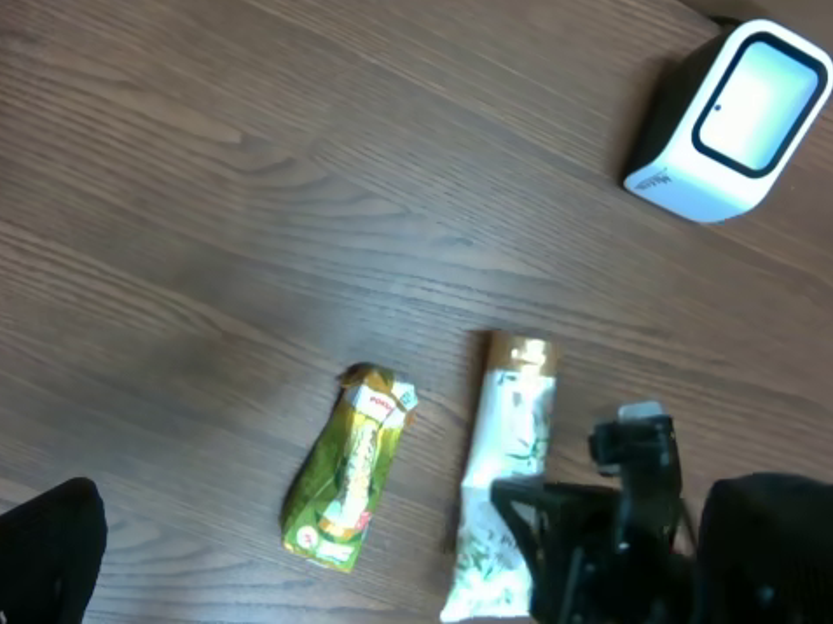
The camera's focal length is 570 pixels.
how wide the yellow-green packet @ (x=341, y=481) is? Round it. Write numbers in words.
Answer:
five centimetres
What distance separates the yellow-green packet @ (x=341, y=481) from the camera? Round it. Write numbers in words.
Answer:
thirty-eight centimetres
Actual length of the yellow-green packet @ (x=341, y=481), please. Round it. Write numbers in words.
Answer:
fourteen centimetres
